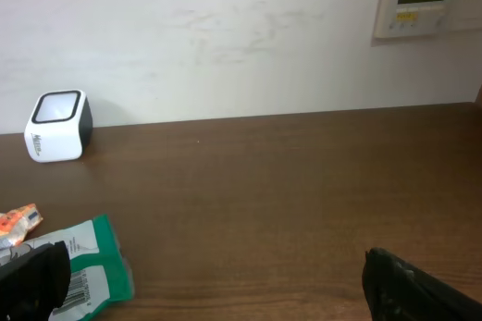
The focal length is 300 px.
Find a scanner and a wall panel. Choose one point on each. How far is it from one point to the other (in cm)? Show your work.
Scanner: at (58, 126), depth ≈ 49.5 cm
Wall panel: at (428, 11), depth ≈ 51.7 cm
Offset across the image ≈ 66.3 cm
Depth offset = 51.7 − 49.5 = 2.2 cm
Straight-line distance = √(offset across the image² + depth offset²) = √(66.3² + 2.2²) = 66.3 cm
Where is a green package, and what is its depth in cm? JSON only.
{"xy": [86, 266], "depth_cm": 29.0}
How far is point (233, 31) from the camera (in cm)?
54.3
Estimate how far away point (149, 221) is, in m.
0.369
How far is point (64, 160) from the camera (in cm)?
52.0
